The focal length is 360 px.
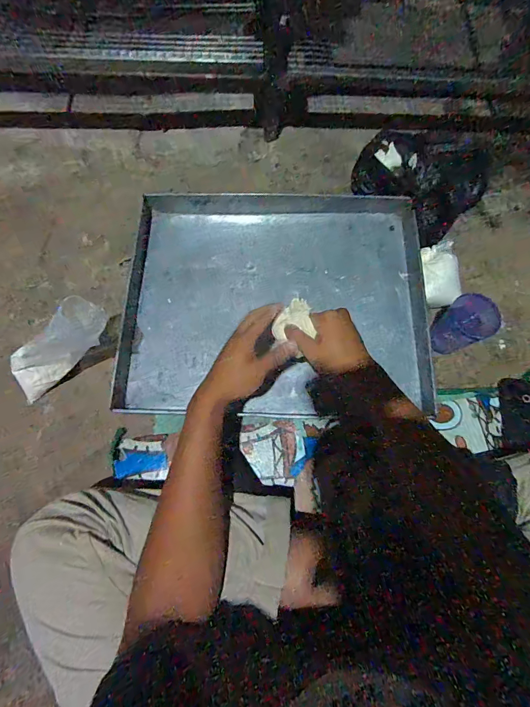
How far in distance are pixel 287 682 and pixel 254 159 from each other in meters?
0.874

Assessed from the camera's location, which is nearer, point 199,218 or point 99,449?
point 99,449

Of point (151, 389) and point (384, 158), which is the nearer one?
point (151, 389)

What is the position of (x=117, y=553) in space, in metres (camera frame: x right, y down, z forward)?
(-0.167, 0.226, 0.409)

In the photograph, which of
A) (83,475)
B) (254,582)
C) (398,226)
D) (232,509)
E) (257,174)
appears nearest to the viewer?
(254,582)

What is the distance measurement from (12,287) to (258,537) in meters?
0.638

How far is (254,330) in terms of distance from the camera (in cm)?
49.5

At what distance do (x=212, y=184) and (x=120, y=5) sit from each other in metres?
0.341

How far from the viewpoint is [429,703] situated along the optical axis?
0.376m

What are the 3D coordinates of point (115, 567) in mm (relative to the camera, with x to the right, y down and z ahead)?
(-166, 238, 402)

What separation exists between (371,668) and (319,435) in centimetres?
28.9

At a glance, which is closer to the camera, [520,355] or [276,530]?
[276,530]

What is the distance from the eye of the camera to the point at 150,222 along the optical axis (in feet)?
2.292

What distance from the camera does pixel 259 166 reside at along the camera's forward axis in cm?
78.6

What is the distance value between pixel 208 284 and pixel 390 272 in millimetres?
346

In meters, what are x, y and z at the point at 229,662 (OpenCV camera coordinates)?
(-0.036, 0.314, 0.368)

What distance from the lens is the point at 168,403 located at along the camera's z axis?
61.2cm

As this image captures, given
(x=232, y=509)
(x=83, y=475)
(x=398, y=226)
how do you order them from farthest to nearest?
(x=398, y=226) → (x=83, y=475) → (x=232, y=509)

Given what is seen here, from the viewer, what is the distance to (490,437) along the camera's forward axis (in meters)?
0.601

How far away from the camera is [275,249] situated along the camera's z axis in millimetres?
707

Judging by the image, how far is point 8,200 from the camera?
745 mm

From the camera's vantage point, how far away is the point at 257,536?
17.49 inches

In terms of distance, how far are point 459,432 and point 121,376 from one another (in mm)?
572
